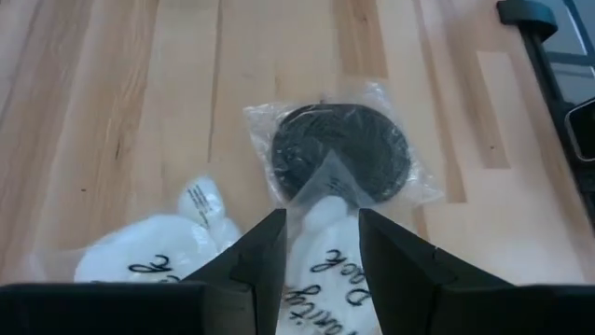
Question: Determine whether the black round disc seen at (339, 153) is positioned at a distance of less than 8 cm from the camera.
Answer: No

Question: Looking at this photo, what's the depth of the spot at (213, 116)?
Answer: 20.2 cm

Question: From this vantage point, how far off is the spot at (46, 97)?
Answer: 18.8 cm

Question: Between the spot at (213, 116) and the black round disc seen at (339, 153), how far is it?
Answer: 8.8 cm

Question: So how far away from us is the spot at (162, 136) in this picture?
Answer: 19.2 cm

